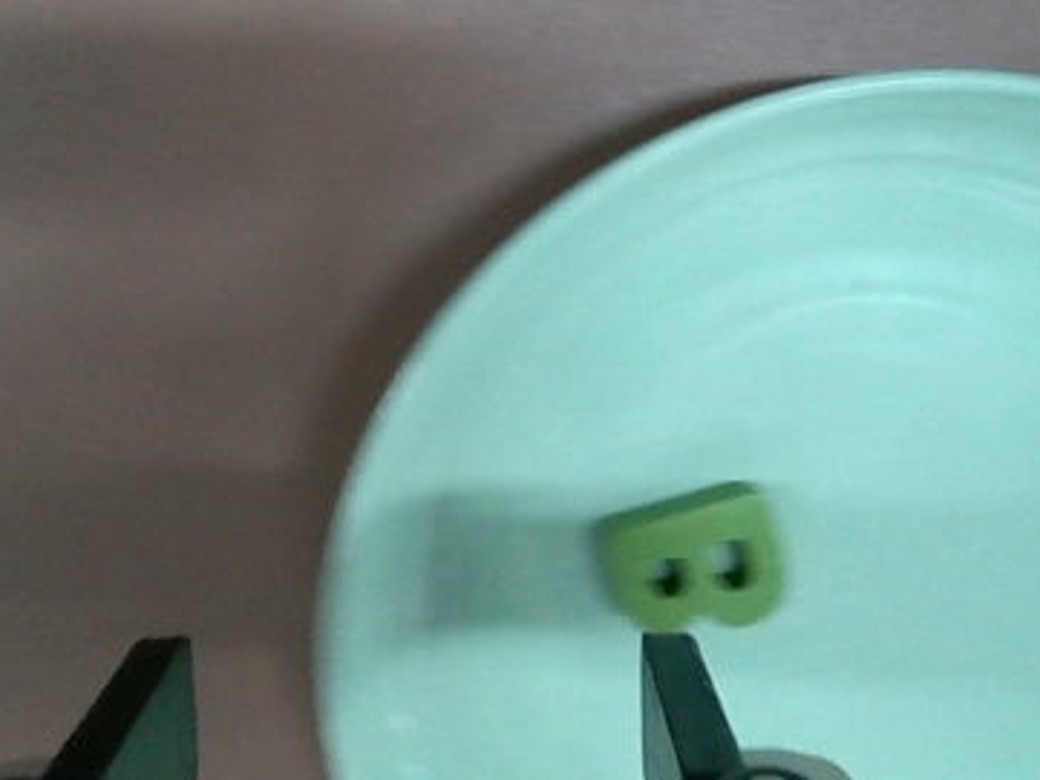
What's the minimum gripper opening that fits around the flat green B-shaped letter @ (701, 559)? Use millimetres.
Measured across, the flat green B-shaped letter @ (701, 559) comes to 32 millimetres.
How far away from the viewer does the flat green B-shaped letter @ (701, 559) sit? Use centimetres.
The camera is separated from the flat green B-shaped letter @ (701, 559) by 20.0 centimetres.
